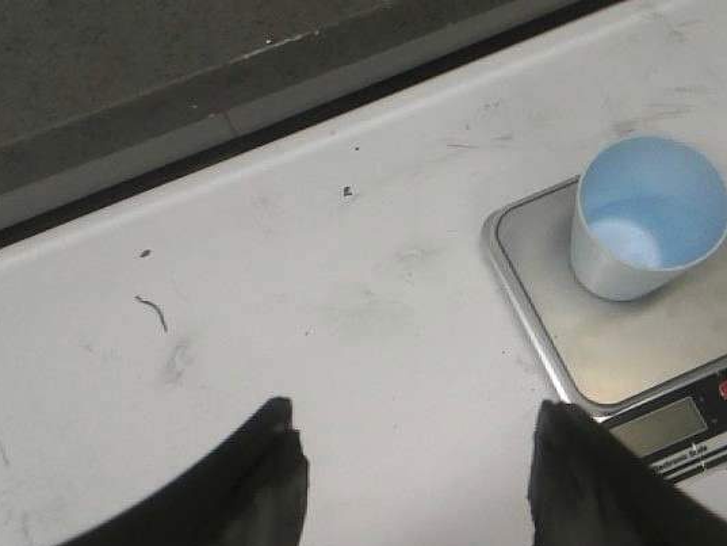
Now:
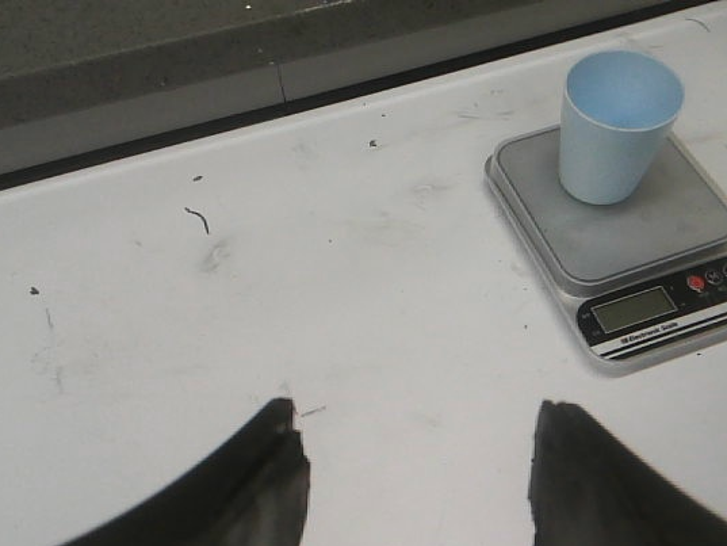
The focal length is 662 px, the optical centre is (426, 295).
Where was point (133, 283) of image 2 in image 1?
[87, 404]
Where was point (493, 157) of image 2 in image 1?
[491, 227]
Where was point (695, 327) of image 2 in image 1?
[726, 451]
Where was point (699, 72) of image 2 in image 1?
out of view
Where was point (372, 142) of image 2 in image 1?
[347, 190]
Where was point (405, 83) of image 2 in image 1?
[382, 96]
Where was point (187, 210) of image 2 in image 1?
[138, 299]
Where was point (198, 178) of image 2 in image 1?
[146, 253]
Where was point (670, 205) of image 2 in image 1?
[703, 292]
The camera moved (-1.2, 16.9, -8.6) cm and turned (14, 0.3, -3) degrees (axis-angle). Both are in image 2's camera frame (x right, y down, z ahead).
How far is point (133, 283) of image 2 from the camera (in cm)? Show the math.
Match in image 1: (87, 404)
Lens distortion: small
Corrected for the turn = (87, 404) rotated by (-14, -0.3, 3) degrees = (48, 561)
Parallax in y = 561 - 283 = 278 px
Pixels from centre = 561 - 295 = 266 px
Depth = (focal length * move down - pixels from centre * move ahead) / parallax = (662 * 16.9 - 266 * (-8.6)) / 278 = (11187.8 - (-2287.6)) / 278 = 13475.4 / 278 = 48.5 cm
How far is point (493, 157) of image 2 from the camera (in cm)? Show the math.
Match in image 1: (491, 227)
Lens distortion: small
Corrected for the turn = (491, 227) rotated by (-14, -0.3, 3) degrees = (487, 393)
Parallax in y = 393 - 157 = 236 px
Pixels from centre = 393 - 295 = 98 px
Depth = (focal length * move down - pixels from centre * move ahead) / parallax = (662 * 16.9 - 98 * (-8.6)) / 236 = (11187.8 - (-842.8)) / 236 = 12030.6 / 236 = 51.0 cm
